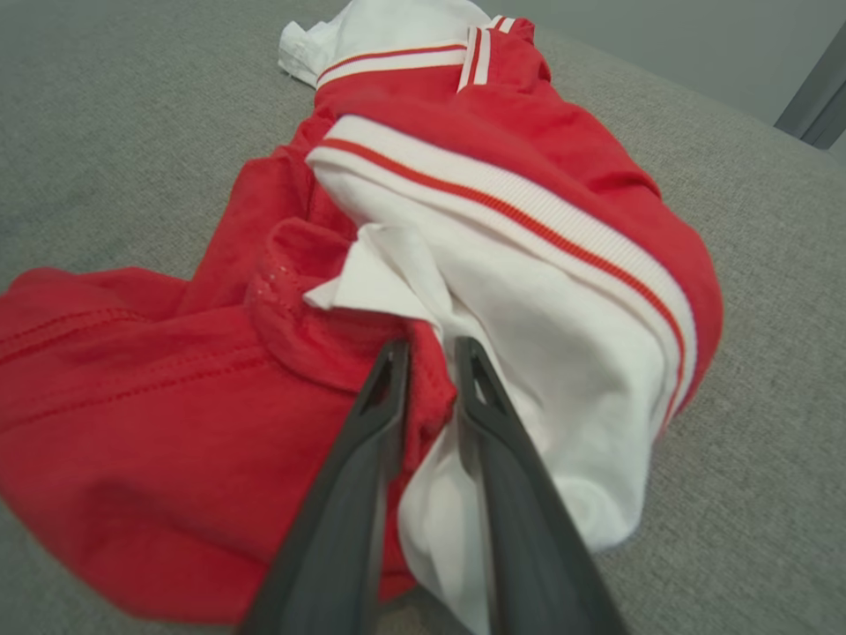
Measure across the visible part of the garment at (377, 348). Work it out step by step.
True span: about 20.5 cm
Endpoints: (97, 588), (618, 143)
Span in the image = sqrt((618 - 97)^2 + (588 - 143)^2) = 685 px
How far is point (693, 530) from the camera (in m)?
0.119
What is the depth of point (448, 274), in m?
0.097
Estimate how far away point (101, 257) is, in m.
0.177
